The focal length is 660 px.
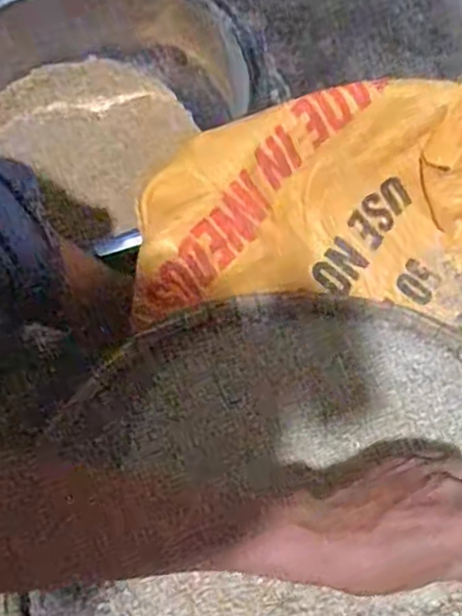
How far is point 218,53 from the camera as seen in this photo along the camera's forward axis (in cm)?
89.3

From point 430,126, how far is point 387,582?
43.3cm

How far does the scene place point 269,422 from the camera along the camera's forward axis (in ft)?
1.584

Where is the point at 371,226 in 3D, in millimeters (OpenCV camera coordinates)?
(145, -82, 679)

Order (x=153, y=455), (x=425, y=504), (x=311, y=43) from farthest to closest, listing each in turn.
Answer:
1. (x=311, y=43)
2. (x=153, y=455)
3. (x=425, y=504)

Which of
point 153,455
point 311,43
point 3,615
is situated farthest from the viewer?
point 311,43

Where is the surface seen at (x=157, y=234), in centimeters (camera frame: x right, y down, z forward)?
(-5.8, -5.8, 58.0)

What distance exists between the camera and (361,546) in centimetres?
33.7

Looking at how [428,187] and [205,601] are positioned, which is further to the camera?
[428,187]

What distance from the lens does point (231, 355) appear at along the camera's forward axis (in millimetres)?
517

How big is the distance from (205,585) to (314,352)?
193mm

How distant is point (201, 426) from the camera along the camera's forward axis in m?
0.483

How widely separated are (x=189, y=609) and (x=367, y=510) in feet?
0.469

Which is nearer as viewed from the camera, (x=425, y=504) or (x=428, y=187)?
(x=425, y=504)

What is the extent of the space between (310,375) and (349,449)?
0.227ft

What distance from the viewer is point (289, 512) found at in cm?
34.5

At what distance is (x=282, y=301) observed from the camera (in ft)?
1.772

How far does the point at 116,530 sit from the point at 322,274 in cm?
33.5

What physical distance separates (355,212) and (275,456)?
0.307 m

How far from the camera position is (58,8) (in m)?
0.877

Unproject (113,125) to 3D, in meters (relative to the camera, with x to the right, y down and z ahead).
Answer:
(-0.138, -0.220, 0.891)

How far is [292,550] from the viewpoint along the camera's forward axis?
334 mm
